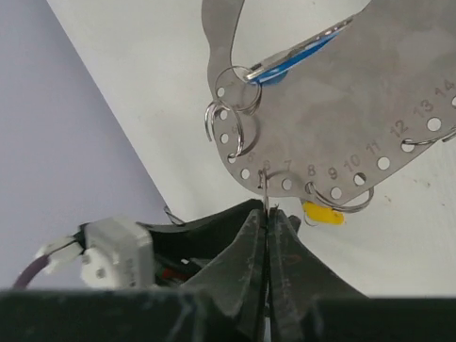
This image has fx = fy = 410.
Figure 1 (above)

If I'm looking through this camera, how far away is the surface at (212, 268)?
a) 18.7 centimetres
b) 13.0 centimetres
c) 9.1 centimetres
c
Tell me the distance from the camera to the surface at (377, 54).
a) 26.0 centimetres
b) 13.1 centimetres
b
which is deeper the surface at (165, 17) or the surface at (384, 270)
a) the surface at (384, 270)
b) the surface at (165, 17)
b
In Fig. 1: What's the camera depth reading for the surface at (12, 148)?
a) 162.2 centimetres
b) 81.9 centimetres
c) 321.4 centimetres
b
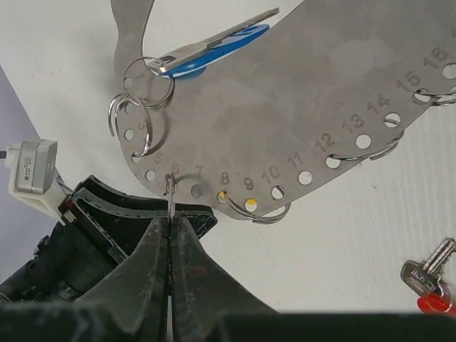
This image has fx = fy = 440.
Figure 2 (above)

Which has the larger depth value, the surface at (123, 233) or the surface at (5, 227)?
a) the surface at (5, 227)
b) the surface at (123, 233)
a
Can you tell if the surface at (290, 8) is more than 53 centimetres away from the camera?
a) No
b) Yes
a
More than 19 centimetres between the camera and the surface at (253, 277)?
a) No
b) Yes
b
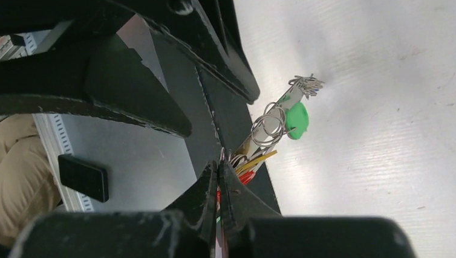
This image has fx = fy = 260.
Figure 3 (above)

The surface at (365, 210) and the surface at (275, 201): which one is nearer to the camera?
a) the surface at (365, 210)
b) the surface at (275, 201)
a
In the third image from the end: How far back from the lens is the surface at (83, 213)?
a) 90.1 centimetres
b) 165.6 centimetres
a
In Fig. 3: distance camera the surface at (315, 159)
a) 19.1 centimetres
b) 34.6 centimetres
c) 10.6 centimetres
b
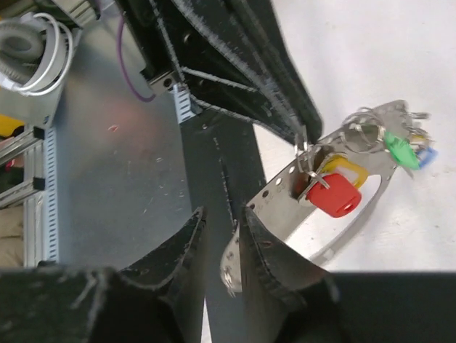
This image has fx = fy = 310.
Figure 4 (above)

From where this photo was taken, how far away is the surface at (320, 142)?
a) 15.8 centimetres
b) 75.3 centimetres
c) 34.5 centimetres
a
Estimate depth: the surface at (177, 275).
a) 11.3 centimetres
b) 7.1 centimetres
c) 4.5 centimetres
b
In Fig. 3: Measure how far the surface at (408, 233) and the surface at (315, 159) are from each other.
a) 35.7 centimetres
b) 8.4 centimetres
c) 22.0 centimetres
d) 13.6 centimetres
d
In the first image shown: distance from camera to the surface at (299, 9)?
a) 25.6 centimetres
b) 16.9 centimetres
a
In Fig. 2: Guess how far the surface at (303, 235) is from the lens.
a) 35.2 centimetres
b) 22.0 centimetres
a
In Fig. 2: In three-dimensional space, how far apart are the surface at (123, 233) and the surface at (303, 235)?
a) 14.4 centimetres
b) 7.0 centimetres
a
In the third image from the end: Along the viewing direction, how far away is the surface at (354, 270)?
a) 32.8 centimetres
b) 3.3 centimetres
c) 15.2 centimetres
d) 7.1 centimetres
a
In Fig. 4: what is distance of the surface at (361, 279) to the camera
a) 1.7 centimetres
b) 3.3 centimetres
b
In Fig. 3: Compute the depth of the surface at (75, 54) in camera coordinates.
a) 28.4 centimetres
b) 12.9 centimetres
b
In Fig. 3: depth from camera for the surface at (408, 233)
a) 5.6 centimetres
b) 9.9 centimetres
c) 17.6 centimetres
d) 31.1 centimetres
d
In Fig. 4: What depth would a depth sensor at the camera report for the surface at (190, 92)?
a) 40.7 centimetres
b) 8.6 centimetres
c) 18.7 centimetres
c
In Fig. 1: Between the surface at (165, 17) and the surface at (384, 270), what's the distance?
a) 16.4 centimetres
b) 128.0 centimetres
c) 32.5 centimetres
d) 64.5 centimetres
c
